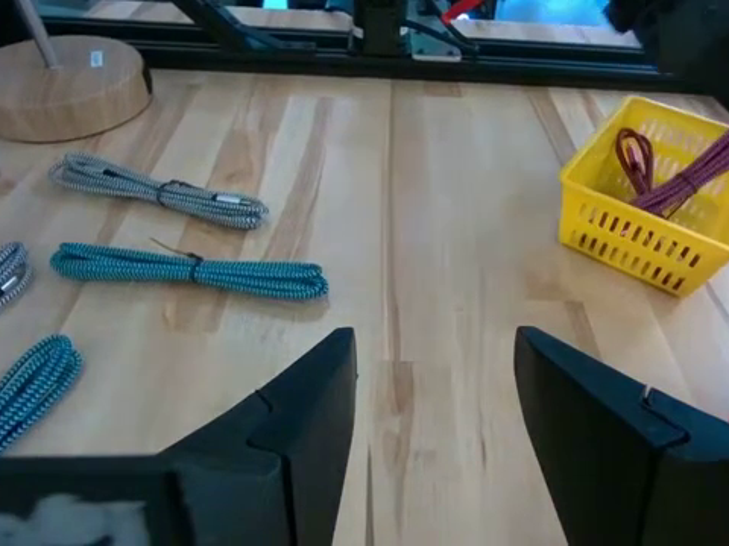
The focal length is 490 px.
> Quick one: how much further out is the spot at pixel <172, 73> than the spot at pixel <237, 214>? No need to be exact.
Approximately 17 centimetres.
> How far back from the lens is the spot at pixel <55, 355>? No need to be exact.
Approximately 26 centimetres.
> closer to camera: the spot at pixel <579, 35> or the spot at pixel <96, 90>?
The spot at pixel <96, 90>.
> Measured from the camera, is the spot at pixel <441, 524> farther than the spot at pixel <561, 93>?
No.
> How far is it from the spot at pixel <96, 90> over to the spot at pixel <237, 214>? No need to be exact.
Approximately 19 centimetres.
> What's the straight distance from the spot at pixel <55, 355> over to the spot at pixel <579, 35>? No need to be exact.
Approximately 61 centimetres.
